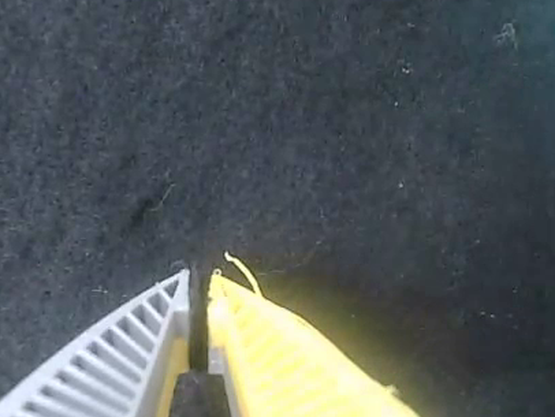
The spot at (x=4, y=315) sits 15.2 centimetres from the camera.
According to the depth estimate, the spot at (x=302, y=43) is 15.7 centimetres from the camera.
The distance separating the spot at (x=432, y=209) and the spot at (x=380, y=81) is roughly 3.4 centimetres.
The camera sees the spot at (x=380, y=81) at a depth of 15.5 centimetres.
